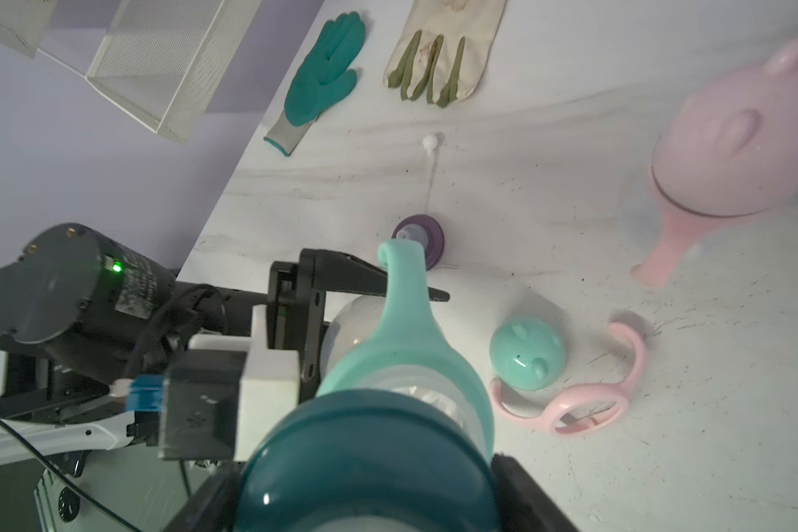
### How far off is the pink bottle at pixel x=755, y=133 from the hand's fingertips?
22.5 centimetres.

